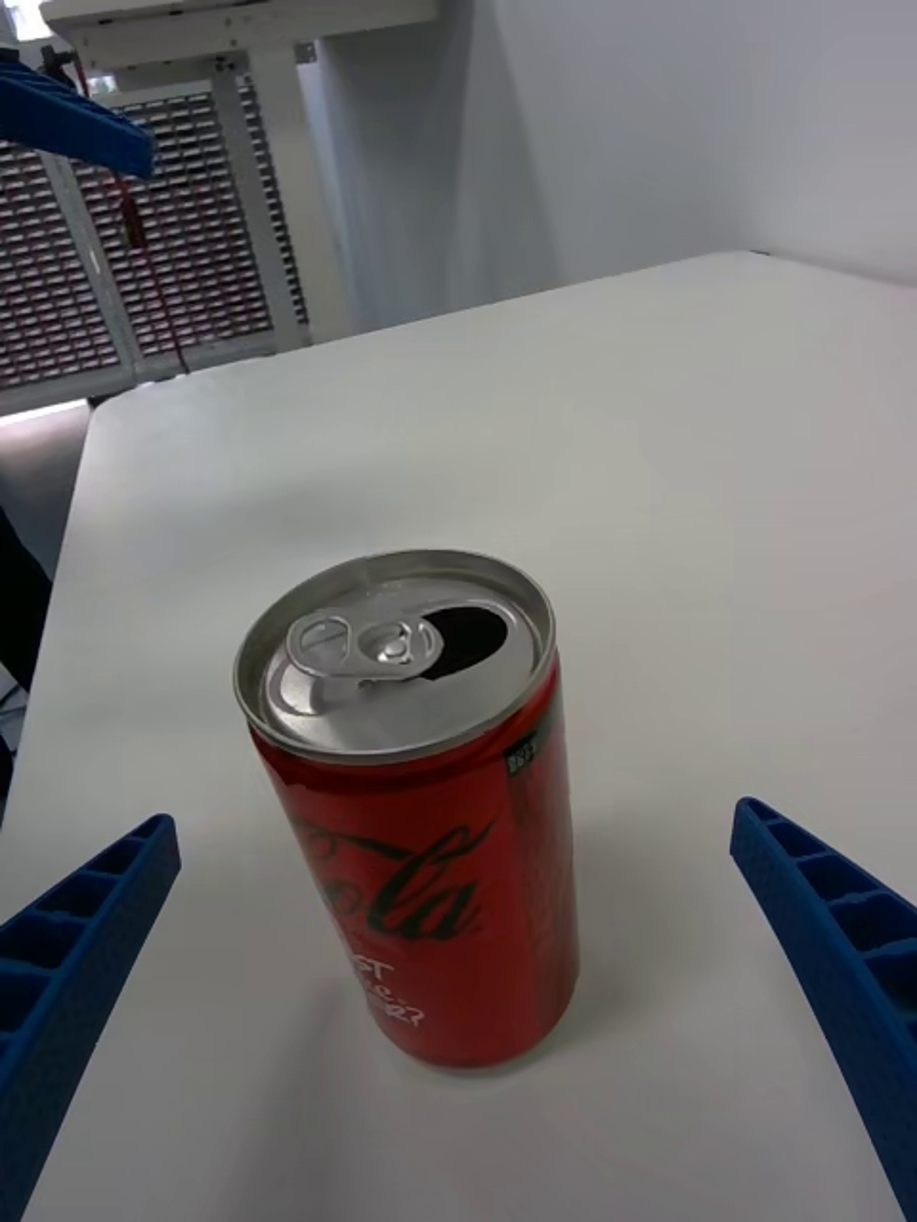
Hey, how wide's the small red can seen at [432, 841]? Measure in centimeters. Best guess: 4.7 centimeters.
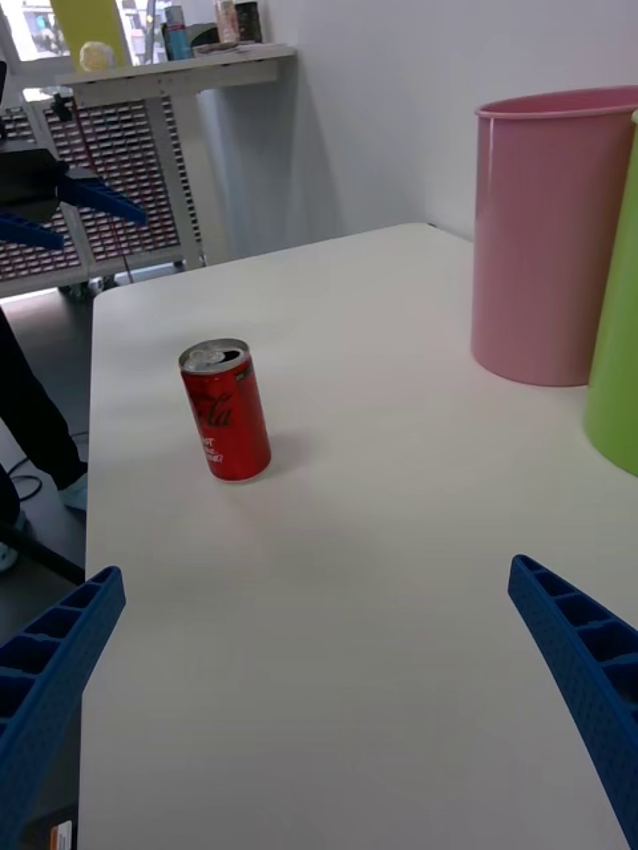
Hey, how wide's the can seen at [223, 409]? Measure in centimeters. Best guess: 5.0 centimeters.
